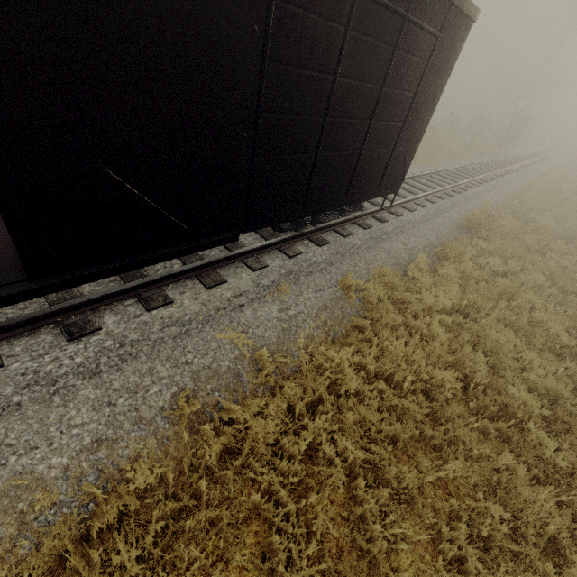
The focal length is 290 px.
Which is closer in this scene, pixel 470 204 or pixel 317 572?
pixel 317 572

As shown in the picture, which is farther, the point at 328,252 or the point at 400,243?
the point at 400,243

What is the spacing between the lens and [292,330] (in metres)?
5.02

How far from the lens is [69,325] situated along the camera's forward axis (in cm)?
391

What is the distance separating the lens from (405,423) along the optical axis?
13.9ft

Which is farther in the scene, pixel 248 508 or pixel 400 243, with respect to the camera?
pixel 400 243

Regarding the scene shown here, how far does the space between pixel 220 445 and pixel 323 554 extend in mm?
1571

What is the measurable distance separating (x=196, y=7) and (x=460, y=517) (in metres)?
6.18

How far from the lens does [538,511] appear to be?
12.2ft

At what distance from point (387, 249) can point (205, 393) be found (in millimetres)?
6192

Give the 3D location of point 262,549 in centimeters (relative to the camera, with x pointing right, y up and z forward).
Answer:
(-27, -278, 308)

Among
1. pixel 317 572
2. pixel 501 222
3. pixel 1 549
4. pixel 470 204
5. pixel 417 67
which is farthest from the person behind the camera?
pixel 470 204

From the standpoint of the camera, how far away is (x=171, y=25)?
8.02 feet

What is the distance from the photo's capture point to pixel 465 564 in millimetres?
3217

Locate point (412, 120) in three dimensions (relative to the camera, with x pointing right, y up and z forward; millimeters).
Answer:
(2679, 3633, 6234)

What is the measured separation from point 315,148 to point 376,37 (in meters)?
1.69

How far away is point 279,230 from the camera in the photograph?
6.59 metres

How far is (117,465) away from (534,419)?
6.16 metres

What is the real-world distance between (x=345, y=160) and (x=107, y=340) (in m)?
4.89

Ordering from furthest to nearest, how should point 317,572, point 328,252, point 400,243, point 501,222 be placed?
1. point 501,222
2. point 400,243
3. point 328,252
4. point 317,572

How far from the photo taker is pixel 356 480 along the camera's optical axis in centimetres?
362

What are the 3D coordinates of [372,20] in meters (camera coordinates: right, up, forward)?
(1.15, 3.67, 3.95)

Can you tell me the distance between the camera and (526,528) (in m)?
3.62
